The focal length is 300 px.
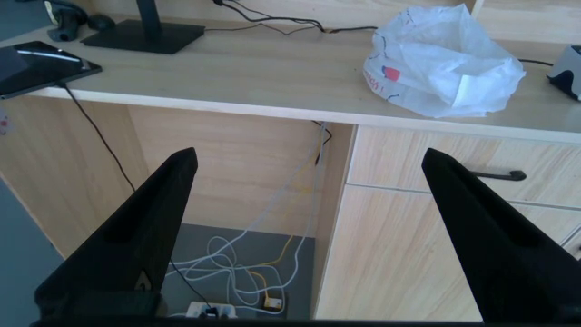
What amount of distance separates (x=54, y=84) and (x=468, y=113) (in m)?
0.67

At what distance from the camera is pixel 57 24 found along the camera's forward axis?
72.4 cm

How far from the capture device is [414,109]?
461mm

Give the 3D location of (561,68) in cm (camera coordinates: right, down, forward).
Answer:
(52.1, -18.8, 56.3)

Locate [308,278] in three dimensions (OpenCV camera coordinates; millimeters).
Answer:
(85, 452, 1221)

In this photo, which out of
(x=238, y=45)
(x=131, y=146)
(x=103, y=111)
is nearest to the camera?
(x=238, y=45)

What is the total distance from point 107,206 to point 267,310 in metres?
0.68

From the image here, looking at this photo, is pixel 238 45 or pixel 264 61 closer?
pixel 264 61

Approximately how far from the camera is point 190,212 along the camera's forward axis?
4.500 feet

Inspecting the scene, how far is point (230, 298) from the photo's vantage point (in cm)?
115.9

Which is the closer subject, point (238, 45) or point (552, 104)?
point (552, 104)

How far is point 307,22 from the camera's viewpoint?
796 millimetres

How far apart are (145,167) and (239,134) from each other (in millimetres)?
438

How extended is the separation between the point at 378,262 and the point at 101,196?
879 millimetres

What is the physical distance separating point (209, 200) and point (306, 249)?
47.4cm

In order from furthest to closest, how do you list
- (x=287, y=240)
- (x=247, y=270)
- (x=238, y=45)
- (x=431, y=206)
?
(x=287, y=240)
(x=247, y=270)
(x=238, y=45)
(x=431, y=206)

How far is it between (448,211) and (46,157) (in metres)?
0.95

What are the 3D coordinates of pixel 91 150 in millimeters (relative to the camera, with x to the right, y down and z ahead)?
(-596, -52, 911)

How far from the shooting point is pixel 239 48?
2.214ft

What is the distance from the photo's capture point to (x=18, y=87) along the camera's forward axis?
18.82 inches

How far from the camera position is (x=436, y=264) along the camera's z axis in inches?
26.57

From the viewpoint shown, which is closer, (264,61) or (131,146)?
(264,61)

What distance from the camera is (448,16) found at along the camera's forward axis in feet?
1.97
